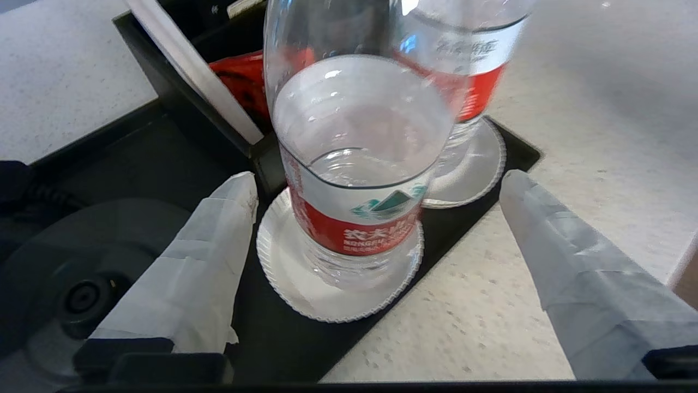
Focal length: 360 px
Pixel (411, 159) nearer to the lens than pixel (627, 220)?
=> Yes
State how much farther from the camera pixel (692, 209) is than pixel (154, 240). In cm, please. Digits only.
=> 4.1
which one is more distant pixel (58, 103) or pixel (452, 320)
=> pixel (58, 103)
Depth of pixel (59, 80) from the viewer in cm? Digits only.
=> 32.0
